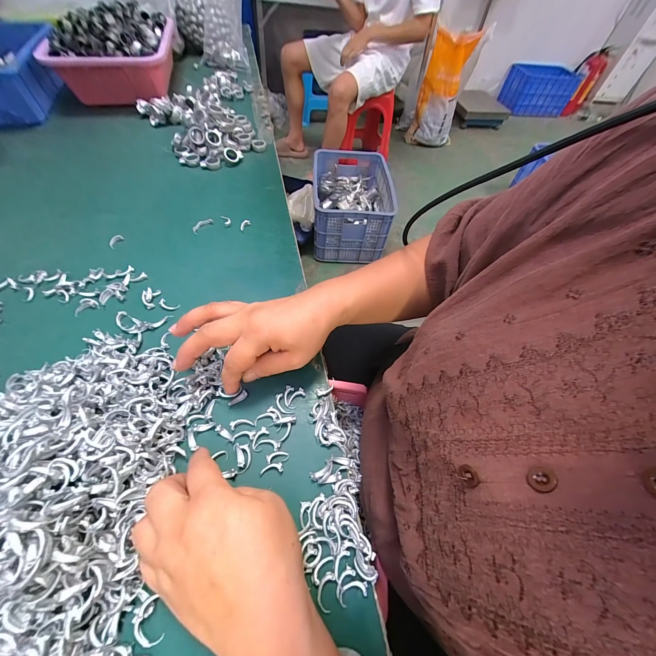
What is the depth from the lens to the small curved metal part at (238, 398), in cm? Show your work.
Opposite edges: (229, 406), (246, 390)
Actual span parallel to the image plane ≈ 2.3 cm
Span in pixels = √((246 − 229)² + (406 − 390)²) = 23 px
Focal length ≈ 280 px
Distance = focal length × actual span ÷ span in pixels = 280 × 2.3 ÷ 23 = 28.0 cm
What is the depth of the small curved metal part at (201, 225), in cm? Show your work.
Opposite edges: (192, 231), (212, 218)
Actual span parallel to the image plane ≈ 3.4 cm
Span in pixels = √((212 − 192)² + (231 − 218)²) = 24 px
Distance = focal length × actual span ÷ span in pixels = 280 × 3.4 ÷ 24 = 39.7 cm
